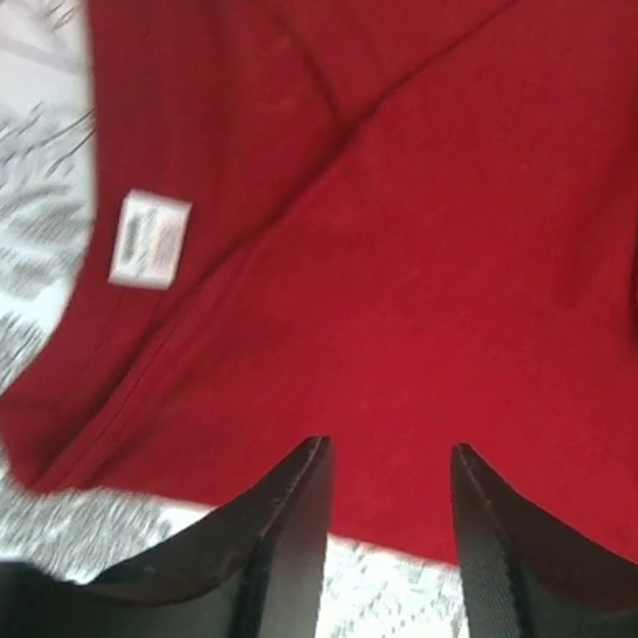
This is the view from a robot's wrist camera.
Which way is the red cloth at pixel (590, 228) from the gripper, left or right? Right for the red cloth at pixel (590, 228).
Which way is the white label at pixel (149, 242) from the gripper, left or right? Left for the white label at pixel (149, 242).
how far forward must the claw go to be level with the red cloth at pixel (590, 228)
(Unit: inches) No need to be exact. Around 4 inches forward.
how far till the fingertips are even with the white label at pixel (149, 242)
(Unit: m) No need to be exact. 0.08 meters forward.
